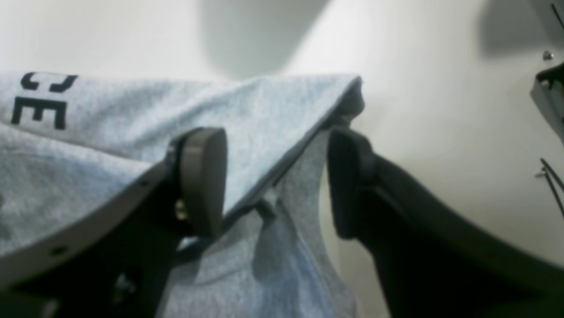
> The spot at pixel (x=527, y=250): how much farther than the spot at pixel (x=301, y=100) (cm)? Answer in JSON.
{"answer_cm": 6.4}
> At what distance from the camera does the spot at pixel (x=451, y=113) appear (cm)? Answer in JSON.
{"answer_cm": 19.9}
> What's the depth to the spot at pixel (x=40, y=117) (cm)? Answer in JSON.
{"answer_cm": 15.3}
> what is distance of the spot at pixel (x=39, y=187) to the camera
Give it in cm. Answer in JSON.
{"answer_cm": 14.5}
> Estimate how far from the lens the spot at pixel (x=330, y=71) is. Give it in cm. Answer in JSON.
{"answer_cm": 19.1}
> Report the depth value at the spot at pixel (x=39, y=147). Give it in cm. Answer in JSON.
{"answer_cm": 14.5}
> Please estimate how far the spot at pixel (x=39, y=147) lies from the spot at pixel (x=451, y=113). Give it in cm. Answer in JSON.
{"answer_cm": 27.3}
